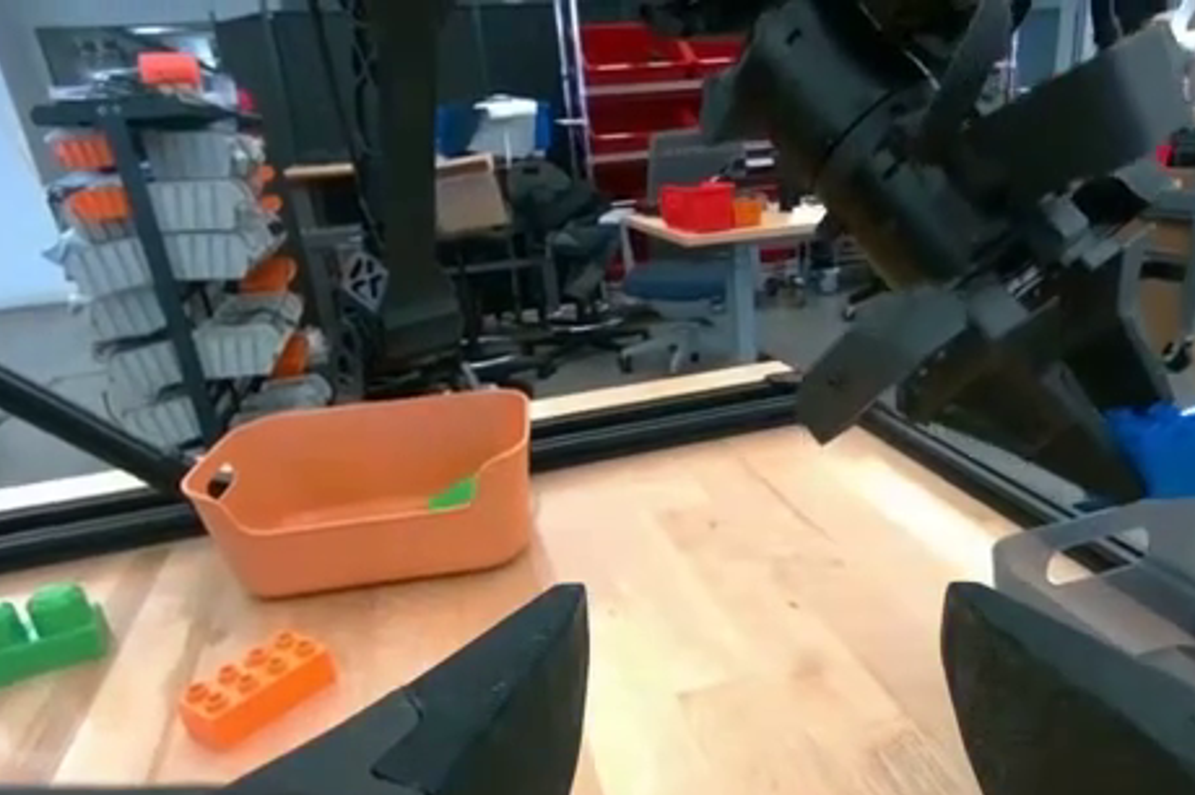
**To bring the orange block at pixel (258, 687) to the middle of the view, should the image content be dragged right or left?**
Right.

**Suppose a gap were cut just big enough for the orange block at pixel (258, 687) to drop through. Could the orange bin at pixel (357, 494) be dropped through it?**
No.

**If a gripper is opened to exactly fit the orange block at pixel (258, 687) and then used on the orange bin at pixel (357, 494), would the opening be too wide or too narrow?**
Too narrow.

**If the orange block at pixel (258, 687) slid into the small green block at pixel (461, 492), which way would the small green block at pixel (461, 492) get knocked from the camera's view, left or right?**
Right.

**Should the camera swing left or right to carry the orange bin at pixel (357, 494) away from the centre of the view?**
Right.

